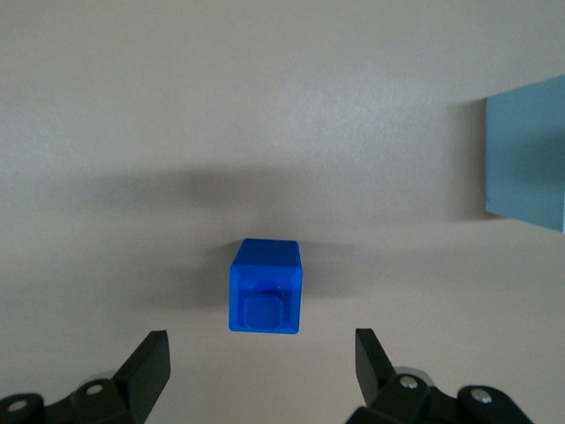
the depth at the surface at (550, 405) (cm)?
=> Approx. 30.5 centimetres.
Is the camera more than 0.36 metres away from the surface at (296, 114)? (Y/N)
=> N.
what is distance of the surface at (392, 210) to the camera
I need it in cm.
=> Approx. 27.5 centimetres.
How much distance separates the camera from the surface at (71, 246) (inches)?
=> Approx. 10.9 inches.
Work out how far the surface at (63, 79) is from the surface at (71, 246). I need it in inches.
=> Approx. 5.2 inches.
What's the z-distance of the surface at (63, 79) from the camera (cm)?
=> Approx. 25.5 centimetres.
